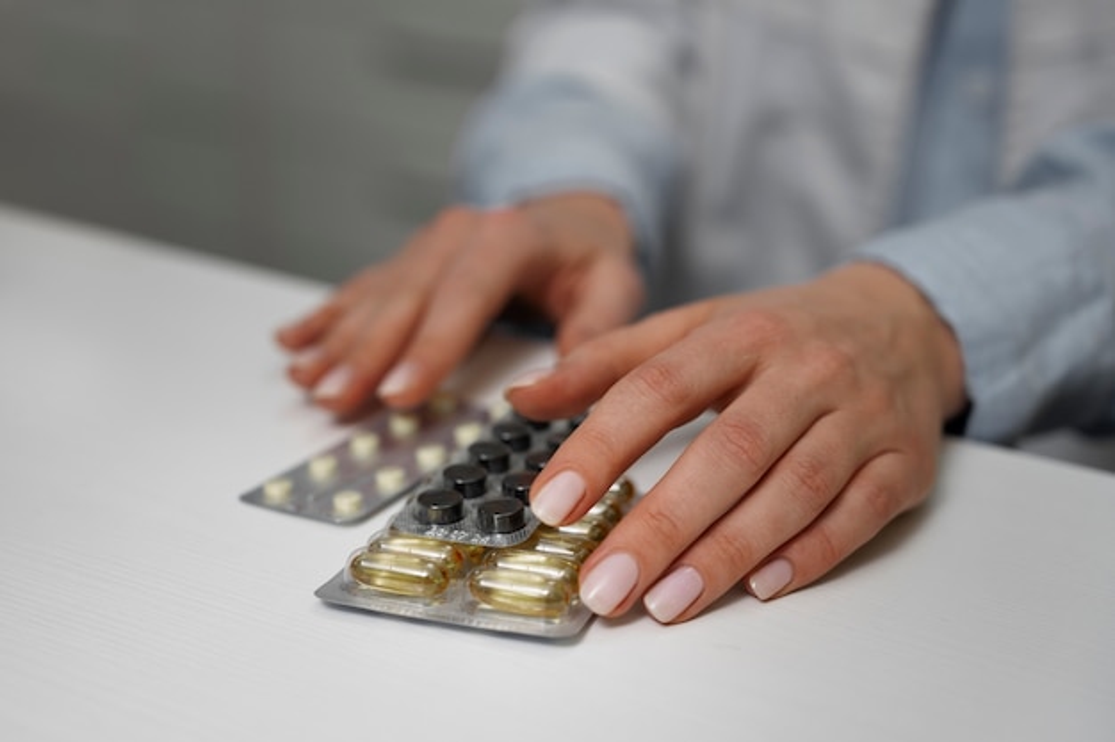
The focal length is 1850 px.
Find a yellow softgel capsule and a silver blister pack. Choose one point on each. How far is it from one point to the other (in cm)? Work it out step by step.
Yellow softgel capsule: at (520, 591), depth ≈ 40.9 cm
Silver blister pack: at (480, 575), depth ≈ 41.3 cm
Offset in the image plane ≈ 1.0 cm
Depth offset = 41.3 − 40.9 = 0.4 cm
Total distance = √(offset in the image plane² + depth offset²) = √(1.0² + 0.4²) = 1.1 cm
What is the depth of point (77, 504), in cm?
46.7
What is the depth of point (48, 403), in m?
0.529
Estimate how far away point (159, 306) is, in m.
0.613
